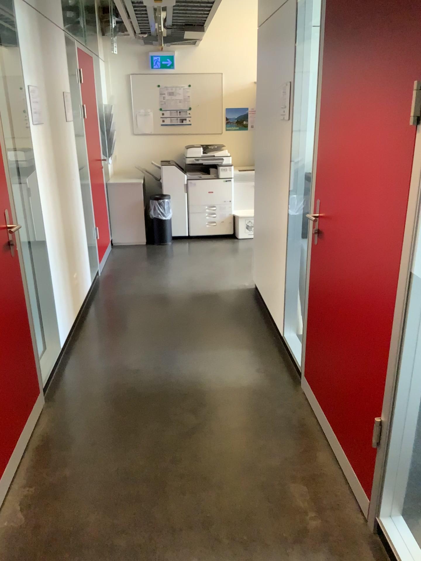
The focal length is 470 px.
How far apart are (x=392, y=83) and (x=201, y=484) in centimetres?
174

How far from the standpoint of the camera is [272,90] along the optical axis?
300 cm

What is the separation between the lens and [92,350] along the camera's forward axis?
3.23 meters

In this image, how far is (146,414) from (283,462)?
0.78 m

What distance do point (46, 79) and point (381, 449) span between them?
2764 millimetres

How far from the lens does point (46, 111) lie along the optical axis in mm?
2896

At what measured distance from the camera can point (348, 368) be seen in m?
2.01

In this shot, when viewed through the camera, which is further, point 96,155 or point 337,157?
point 96,155

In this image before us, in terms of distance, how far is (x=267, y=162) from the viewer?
10.6 feet

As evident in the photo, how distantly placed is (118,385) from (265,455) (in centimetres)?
102

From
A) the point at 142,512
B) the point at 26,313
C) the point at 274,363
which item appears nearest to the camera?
the point at 142,512

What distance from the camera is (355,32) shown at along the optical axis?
1.75 meters

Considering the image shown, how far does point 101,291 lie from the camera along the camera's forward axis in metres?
4.25

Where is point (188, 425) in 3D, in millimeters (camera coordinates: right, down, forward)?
(-110, 789, 2447)

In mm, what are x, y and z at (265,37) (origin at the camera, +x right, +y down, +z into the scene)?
(355, -1513, 2986)

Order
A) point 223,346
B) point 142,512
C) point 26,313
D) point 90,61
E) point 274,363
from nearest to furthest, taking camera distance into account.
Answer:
1. point 142,512
2. point 26,313
3. point 274,363
4. point 223,346
5. point 90,61

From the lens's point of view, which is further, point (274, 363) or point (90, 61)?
point (90, 61)

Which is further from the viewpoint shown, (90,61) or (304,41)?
(90,61)

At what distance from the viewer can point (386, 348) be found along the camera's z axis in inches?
63.7

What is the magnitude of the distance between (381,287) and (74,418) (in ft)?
5.74

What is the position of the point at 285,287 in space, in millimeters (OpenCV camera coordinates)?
(498, 84, 3092)

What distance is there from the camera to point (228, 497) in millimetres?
1981

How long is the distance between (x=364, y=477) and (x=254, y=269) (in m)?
2.47
